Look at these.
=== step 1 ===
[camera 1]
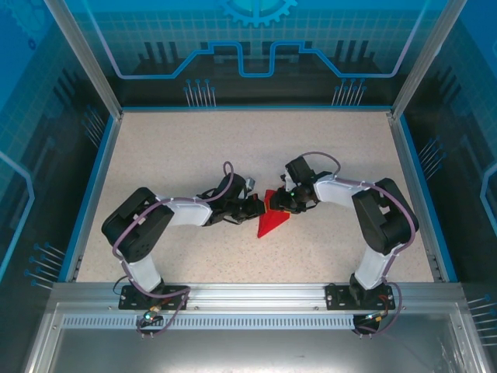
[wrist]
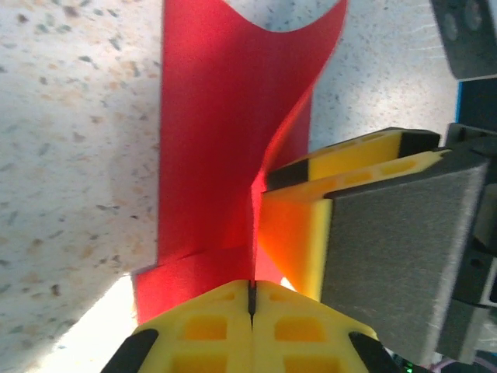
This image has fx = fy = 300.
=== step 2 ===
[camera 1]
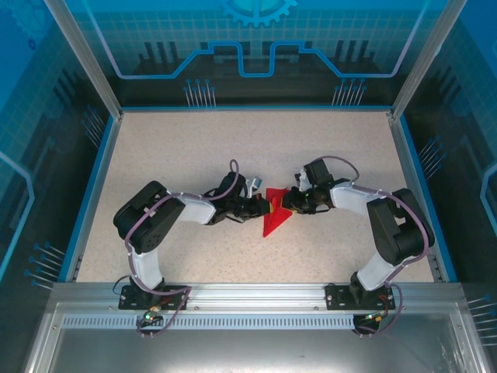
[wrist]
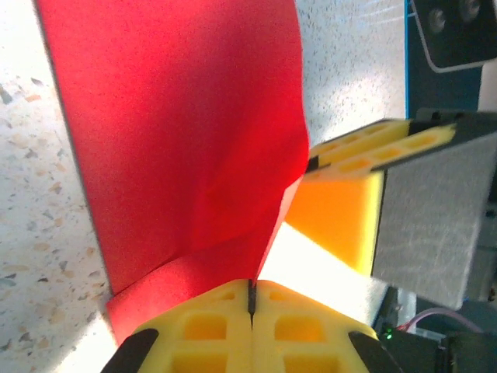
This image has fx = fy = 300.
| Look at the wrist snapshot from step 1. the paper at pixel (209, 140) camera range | 11.7 cm |
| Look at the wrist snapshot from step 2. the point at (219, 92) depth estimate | 11.9 cm |
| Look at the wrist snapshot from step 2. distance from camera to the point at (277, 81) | 14.2 cm |
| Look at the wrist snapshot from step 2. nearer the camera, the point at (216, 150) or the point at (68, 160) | the point at (68, 160) |
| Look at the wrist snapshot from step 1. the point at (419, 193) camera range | 7.3 cm |
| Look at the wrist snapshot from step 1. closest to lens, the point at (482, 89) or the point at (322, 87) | the point at (322, 87) |
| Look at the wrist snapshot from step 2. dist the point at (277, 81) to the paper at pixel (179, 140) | 6.1 cm |
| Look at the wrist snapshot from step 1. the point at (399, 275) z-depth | 8.1 cm |
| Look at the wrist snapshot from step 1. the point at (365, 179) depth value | 8.6 cm |
